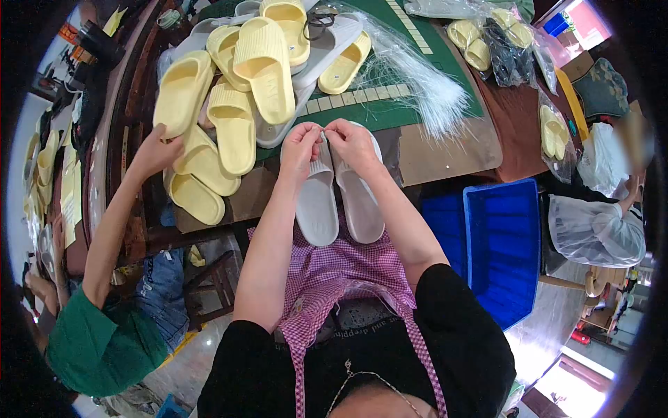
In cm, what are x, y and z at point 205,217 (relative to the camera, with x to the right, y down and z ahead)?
(-32.1, 2.3, 46.7)

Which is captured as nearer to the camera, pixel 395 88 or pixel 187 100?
pixel 187 100

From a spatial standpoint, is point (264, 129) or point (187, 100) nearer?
point (187, 100)

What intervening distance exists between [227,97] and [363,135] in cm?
30.2

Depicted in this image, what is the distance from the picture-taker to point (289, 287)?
46.2 cm

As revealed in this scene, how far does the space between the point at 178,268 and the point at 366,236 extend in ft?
1.903

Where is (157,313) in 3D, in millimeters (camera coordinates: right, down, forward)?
(-516, 307, 404)

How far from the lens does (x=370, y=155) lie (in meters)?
0.360

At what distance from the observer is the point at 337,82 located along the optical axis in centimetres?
46.8

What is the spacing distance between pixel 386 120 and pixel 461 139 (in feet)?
0.711

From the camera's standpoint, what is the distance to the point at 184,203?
46.2 centimetres

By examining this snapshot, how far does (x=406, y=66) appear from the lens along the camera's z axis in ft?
1.506

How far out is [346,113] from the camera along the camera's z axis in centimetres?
49.8

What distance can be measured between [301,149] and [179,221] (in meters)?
0.409

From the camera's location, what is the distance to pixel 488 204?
87.2 cm

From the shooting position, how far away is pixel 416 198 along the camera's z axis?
103.9cm

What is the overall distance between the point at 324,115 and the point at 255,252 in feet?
1.226

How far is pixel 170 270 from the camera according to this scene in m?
0.493

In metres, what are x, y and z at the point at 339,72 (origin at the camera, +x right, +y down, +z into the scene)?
(0.013, -0.346, 0.463)

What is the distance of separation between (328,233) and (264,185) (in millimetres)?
189
